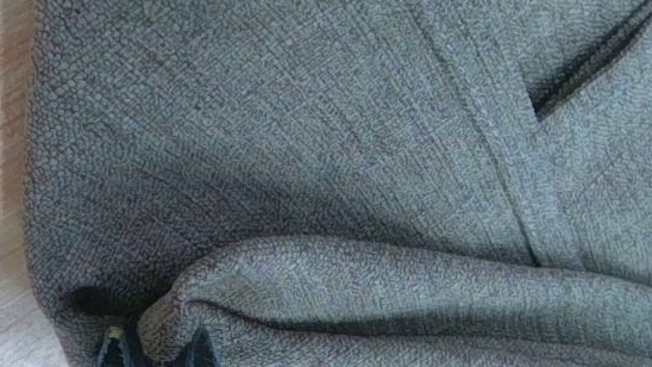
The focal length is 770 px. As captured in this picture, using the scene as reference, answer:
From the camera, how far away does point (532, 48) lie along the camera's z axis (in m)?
0.17

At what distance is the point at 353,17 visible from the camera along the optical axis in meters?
0.14

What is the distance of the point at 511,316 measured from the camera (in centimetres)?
19.9

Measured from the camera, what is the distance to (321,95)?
146mm

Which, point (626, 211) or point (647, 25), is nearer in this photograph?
point (647, 25)

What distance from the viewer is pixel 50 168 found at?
0.12 metres

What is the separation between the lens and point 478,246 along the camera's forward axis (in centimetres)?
19.1

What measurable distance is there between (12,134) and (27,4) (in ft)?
0.07

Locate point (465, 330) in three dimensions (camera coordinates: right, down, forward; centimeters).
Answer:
(3.3, 3.6, 19.4)

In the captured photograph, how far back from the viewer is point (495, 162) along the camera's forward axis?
17.9 centimetres

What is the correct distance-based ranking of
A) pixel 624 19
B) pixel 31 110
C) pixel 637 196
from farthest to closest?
pixel 637 196
pixel 624 19
pixel 31 110

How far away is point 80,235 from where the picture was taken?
0.13m

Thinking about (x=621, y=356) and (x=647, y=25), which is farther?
(x=621, y=356)

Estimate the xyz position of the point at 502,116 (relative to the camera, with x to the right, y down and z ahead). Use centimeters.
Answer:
(3.6, -1.4, 17.4)

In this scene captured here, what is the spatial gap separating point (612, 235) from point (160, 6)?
0.14 metres

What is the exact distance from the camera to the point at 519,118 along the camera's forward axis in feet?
0.58

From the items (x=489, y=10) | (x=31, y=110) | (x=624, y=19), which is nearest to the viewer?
(x=31, y=110)

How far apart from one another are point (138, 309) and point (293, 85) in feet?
0.17

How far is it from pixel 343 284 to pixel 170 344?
47mm

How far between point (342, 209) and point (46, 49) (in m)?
0.07

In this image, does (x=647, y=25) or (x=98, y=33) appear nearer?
(x=98, y=33)

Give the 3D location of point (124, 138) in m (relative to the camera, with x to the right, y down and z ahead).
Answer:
(-0.034, -0.008, 0.128)

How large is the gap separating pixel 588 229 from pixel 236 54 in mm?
115
